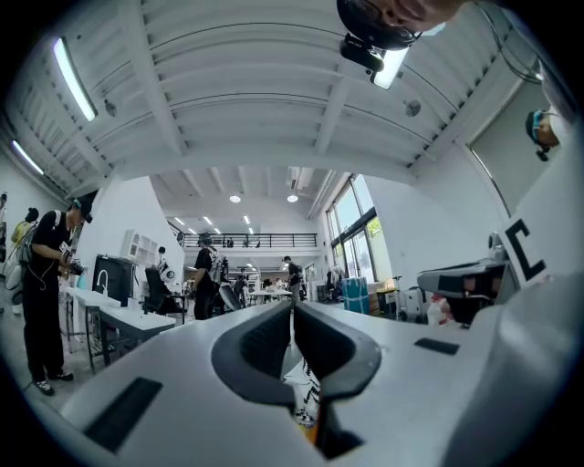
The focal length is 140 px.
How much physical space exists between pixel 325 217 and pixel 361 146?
18.007ft

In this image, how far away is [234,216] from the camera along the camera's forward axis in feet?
21.625

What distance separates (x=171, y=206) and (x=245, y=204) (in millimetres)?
4251

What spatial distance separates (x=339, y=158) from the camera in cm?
180.0

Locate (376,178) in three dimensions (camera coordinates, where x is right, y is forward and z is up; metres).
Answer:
(2.291, 3.225, 1.478)

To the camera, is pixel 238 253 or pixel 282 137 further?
pixel 238 253

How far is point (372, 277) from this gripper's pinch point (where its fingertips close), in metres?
4.701

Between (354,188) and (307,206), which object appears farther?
(307,206)

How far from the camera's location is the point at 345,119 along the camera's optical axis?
1398 mm

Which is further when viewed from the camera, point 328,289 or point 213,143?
point 328,289

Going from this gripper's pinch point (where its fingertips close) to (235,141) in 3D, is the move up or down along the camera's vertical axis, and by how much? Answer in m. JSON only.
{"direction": "up", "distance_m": 1.331}

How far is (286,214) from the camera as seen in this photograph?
7.177m

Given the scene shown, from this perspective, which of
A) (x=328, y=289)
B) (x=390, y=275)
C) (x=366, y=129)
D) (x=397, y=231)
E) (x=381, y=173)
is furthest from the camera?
(x=328, y=289)

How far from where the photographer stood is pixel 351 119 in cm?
138.6

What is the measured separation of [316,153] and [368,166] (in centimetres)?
86.4

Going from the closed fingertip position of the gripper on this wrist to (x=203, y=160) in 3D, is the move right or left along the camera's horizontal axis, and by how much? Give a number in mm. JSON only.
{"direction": "left", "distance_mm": 1215}

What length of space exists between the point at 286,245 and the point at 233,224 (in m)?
2.950

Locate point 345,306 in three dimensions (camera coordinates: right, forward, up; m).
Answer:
(1.319, 3.002, -1.807)

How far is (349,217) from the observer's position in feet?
17.424

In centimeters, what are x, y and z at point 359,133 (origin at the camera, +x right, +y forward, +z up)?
(96.8, 157.6, 140.6)

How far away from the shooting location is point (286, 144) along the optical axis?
68.85 inches

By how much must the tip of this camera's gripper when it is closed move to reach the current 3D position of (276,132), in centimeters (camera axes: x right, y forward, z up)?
(-21.0, 147.8, 139.0)

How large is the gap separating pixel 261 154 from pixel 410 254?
3.288 metres

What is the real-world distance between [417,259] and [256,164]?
333.5 centimetres

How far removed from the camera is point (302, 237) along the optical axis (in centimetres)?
717.4

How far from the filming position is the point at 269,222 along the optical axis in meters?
6.911

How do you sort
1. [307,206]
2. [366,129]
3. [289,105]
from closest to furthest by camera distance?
[289,105], [366,129], [307,206]
